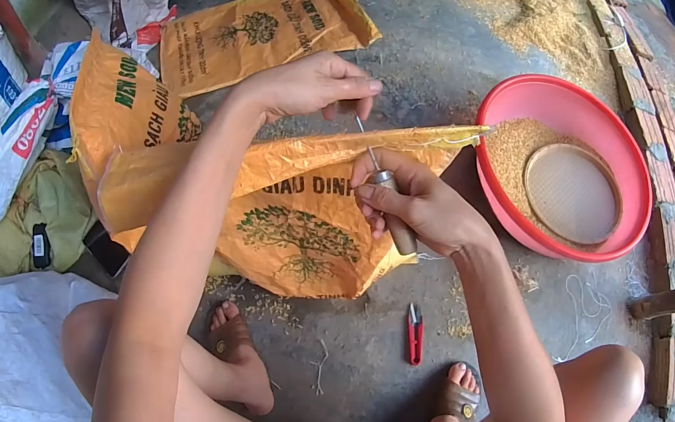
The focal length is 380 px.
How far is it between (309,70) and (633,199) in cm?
83.9

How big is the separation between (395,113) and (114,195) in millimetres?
699

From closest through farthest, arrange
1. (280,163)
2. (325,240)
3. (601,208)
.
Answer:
(280,163), (325,240), (601,208)

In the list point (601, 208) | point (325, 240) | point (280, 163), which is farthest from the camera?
point (601, 208)

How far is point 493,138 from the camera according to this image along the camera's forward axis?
816 millimetres

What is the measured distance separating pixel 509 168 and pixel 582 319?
388 millimetres

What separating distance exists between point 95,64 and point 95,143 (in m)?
0.159

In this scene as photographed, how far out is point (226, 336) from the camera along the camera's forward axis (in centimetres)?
64.5

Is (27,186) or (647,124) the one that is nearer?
(27,186)

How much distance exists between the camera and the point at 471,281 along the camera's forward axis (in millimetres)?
314

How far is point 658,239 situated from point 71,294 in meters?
1.396

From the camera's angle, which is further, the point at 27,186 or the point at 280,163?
the point at 27,186

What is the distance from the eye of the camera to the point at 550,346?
671mm

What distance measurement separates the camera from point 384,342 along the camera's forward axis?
689 millimetres

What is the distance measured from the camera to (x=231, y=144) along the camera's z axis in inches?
11.29

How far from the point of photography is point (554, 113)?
846 mm

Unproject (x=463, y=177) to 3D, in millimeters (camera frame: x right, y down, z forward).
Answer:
(284, -79, 818)

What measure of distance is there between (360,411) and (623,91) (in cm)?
121.9

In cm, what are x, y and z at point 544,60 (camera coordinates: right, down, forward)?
(65.1, -50.2, 100.4)

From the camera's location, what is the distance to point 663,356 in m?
0.576

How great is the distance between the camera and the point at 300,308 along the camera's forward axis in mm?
714

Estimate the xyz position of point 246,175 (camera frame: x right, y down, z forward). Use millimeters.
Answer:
(-84, -34, 338)
